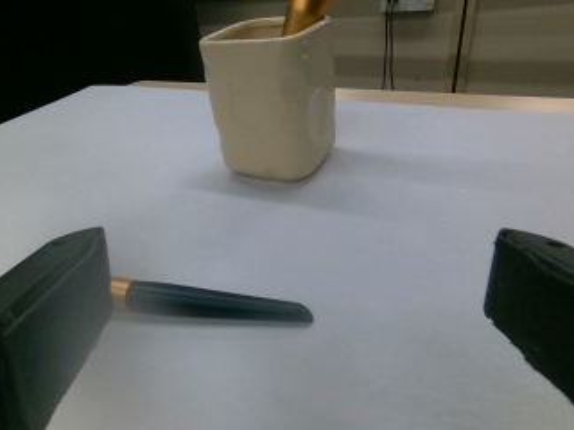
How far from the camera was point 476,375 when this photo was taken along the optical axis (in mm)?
165

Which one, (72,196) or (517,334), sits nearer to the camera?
(517,334)

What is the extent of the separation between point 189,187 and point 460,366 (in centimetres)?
23.3

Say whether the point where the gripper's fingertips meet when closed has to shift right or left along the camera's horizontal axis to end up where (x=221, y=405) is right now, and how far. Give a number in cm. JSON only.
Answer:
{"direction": "left", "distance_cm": 2.9}

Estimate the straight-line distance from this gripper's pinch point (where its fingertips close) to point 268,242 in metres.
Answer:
0.14

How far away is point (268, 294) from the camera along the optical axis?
0.21m

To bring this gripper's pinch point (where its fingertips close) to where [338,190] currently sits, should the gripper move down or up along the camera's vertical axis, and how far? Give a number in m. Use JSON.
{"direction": "up", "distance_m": 0.024}

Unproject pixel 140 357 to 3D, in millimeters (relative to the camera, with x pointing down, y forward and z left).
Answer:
(70, 186, 72)

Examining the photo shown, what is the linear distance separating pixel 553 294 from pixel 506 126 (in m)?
0.33

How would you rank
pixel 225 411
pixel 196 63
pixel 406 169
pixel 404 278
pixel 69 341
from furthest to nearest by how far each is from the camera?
pixel 196 63, pixel 406 169, pixel 404 278, pixel 225 411, pixel 69 341

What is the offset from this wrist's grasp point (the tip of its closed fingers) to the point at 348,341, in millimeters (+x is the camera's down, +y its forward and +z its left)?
(53, 71, -27)

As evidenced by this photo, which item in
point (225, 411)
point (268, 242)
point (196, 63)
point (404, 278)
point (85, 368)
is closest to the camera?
point (225, 411)

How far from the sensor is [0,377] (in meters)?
0.05

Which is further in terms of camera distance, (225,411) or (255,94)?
(255,94)

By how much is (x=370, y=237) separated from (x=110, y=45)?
4.070 feet

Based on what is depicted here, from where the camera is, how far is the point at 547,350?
0.07m

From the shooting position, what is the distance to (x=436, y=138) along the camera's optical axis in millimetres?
345

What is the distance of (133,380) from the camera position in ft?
0.58

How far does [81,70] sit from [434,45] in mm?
1163

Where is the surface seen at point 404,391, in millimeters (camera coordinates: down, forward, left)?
(72, 162, -48)

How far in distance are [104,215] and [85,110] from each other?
12.69 inches

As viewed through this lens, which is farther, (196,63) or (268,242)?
(196,63)

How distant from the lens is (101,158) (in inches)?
15.33

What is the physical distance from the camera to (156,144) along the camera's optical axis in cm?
40.5

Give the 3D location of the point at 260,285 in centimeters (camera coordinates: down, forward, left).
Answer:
(4.0, 21.9, 1.5)

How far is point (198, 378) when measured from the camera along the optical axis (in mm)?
174

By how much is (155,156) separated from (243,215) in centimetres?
15.4
